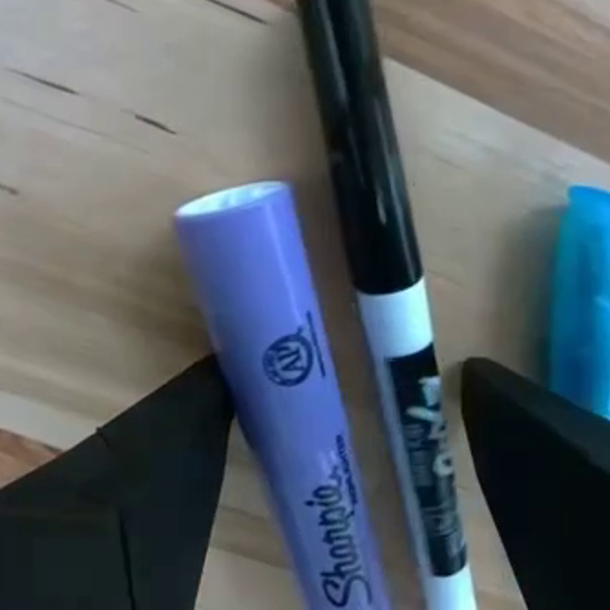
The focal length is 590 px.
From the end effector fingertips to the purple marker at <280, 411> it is 2.2 centimetres.
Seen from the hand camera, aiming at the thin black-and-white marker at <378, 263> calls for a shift up.
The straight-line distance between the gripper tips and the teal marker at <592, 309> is 4.3 centimetres.
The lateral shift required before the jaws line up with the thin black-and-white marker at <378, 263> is 0.2 centimetres right.
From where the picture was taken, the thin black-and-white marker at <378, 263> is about 9.0 centimetres away.
